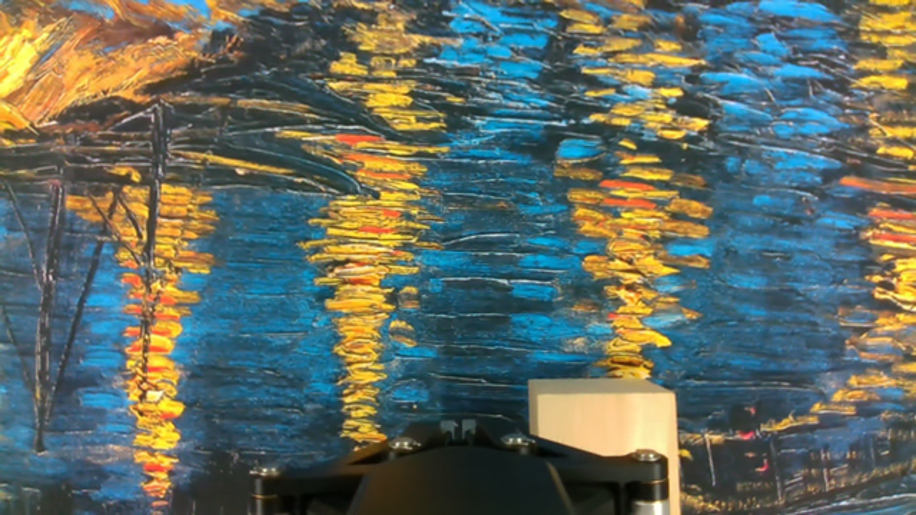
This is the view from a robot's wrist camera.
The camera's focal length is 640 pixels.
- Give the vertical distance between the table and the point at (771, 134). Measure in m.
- 0.000 meters
